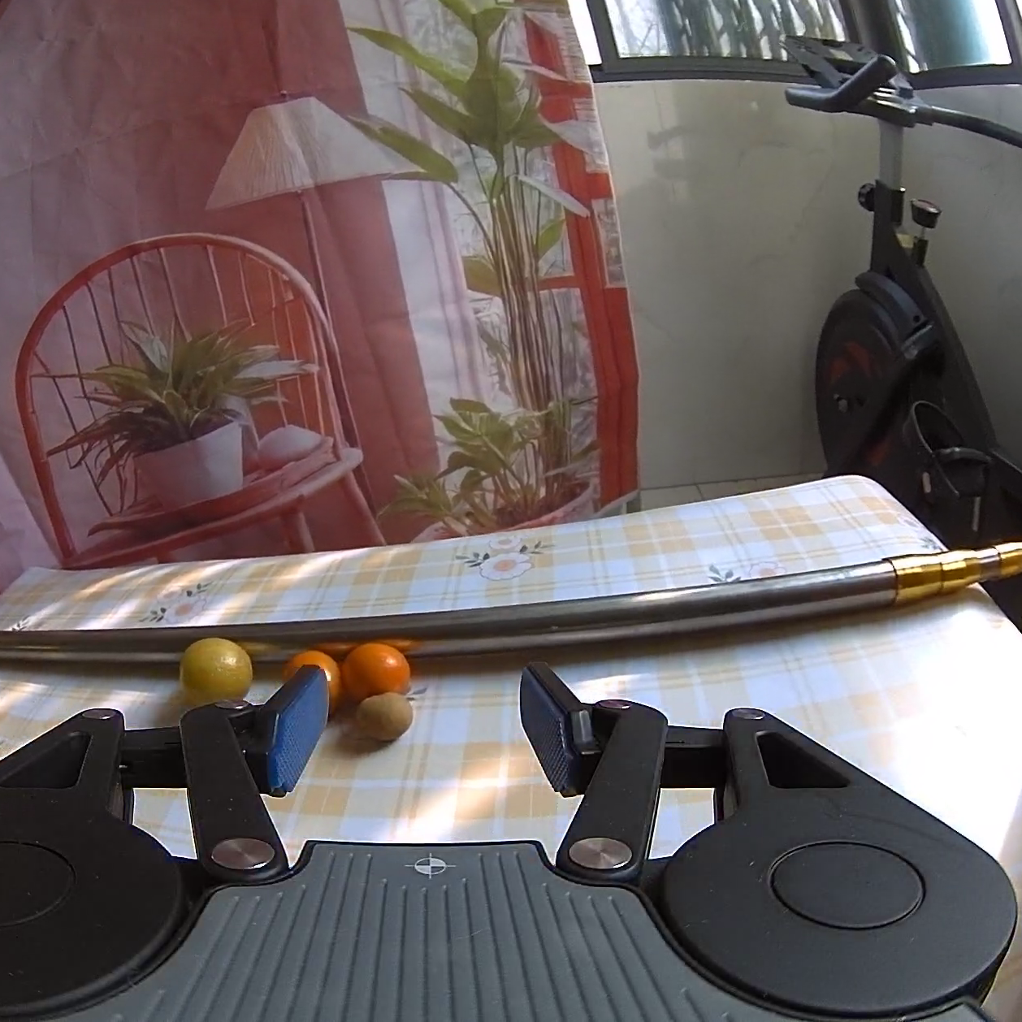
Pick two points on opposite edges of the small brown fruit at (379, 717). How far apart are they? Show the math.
True size: about 3.1 cm
Edge pixels: (356, 717), (413, 717)
Size in pixels = 413 - 356 = 57 px
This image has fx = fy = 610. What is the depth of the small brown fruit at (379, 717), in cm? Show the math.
Depth = focal length * true size / size in pixels = 610 * 3.1 / 57 = 33.2 cm
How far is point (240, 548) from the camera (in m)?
0.789
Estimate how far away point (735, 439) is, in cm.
130.7
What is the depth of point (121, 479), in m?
0.697
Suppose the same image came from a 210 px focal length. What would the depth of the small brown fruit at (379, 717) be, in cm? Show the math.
Depth = focal length * true size / size in pixels = 210 * 3.1 / 57 = 11.4 cm
